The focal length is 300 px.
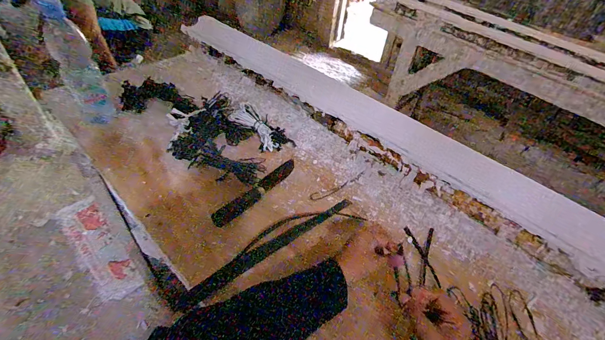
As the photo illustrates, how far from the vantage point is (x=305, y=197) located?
22.93 inches

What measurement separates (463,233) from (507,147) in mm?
987

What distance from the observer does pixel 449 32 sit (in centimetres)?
125.9

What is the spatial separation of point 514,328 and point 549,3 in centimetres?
196.4

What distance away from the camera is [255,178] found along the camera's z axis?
0.589m

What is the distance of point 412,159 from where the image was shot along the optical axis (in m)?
0.616

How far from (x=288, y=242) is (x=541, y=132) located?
1.222 m

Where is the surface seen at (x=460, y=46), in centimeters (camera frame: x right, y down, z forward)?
(66.6, -52.0, 127.1)

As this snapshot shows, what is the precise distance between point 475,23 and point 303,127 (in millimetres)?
1111

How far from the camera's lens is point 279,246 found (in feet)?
1.654

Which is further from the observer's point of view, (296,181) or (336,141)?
(336,141)

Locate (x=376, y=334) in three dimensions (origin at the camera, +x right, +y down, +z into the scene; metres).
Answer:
(0.104, 0.232, 0.426)

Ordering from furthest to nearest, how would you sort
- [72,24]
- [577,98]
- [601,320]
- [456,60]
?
1. [456,60]
2. [577,98]
3. [72,24]
4. [601,320]

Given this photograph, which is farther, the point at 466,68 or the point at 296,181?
the point at 466,68

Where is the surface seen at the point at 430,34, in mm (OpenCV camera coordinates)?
(561, -594, 1327)

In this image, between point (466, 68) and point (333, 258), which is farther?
point (466, 68)

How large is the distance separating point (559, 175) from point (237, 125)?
1.263 metres

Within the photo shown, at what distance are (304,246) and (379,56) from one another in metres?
2.363

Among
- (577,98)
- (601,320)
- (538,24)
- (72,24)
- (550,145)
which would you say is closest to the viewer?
(601,320)

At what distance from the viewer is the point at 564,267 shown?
49.9cm

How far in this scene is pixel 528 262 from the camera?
0.523m

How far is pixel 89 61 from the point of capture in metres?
0.600

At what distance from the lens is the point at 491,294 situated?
478 millimetres
